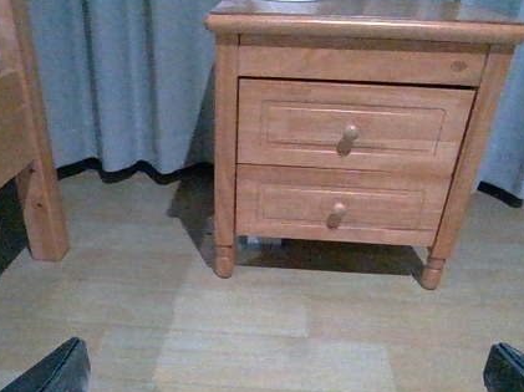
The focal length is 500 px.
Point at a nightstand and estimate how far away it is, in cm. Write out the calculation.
Pixel: (356, 102)
Edges: (215, 134), (484, 146)
Span in pixels = √((484 − 215)² + (146 − 134)²) = 269 px
True span ≈ 43.9 cm
Distance from the camera = focal length × true span ÷ span in pixels = 500 × 43.9 ÷ 269 = 81.6 cm
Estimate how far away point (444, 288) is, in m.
1.00
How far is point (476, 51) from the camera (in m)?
0.73
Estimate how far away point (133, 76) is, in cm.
116.9
